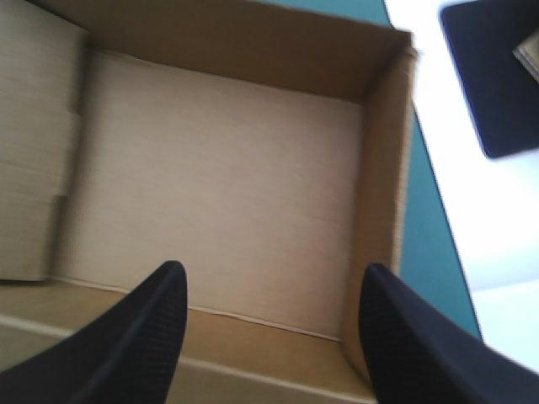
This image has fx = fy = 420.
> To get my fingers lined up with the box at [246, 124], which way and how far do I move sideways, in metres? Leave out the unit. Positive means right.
-0.020
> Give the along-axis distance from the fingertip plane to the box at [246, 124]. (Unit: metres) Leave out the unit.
0.223
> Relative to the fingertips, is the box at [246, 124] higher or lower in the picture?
higher
